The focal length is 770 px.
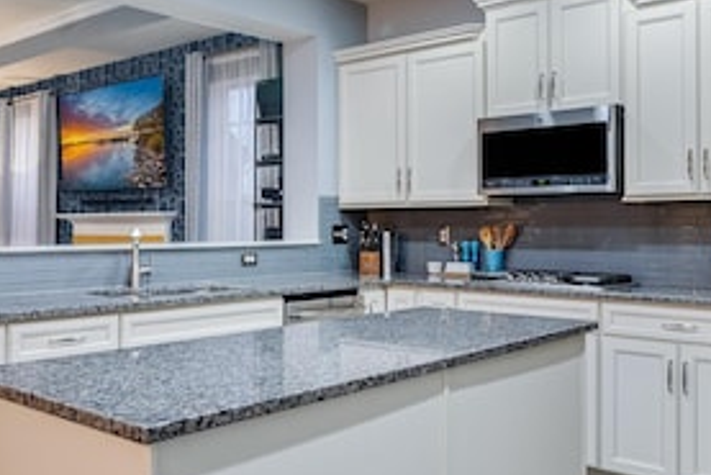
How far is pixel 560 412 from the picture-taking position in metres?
2.33

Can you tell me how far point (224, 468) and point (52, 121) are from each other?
7.02 meters

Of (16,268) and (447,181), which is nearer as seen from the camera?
(16,268)

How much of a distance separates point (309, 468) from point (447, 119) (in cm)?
329

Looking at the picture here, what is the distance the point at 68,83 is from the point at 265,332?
635 cm

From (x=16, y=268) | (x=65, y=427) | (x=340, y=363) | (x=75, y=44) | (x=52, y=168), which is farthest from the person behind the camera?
(x=52, y=168)

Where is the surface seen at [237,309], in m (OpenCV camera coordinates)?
(-0.58, 0.35, 3.71)

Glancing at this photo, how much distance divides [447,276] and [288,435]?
3.04 meters

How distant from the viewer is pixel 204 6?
4159 mm

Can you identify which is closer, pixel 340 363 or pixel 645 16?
pixel 340 363

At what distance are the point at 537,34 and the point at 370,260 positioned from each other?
1.77 metres

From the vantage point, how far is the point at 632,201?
160 inches

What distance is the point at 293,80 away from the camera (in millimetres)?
5077

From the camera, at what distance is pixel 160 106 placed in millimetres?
6566

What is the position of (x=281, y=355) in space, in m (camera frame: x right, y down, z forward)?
(-0.18, 0.28, 1.83)

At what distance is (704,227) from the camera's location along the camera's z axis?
13.0 ft

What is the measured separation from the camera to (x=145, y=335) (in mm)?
3268

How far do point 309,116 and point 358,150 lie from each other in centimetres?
39

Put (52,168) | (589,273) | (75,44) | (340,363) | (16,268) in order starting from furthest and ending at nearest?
1. (52,168)
2. (75,44)
3. (589,273)
4. (16,268)
5. (340,363)

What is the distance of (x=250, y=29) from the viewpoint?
4659 millimetres

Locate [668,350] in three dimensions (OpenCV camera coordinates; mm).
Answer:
(1354, 490, 3433)

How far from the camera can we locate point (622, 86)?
386 centimetres
